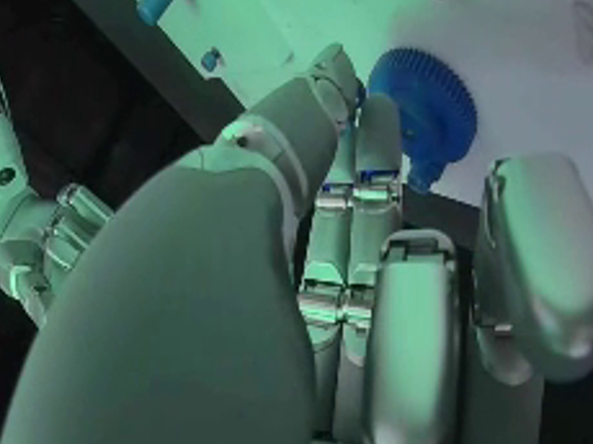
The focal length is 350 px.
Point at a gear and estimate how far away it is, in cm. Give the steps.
Position in the image: (421, 112)
Edges: (401, 48), (451, 164)
Size in pixels = √((451 - 401)² + (164 - 48)²) = 126 px
Actual size ≈ 5.3 cm
Distance from the camera = focal length · actual size / size in pixels = 350 · 5.3 / 126 = 14.7 cm
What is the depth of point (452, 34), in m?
0.123
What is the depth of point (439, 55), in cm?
13.7
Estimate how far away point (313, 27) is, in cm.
18.3
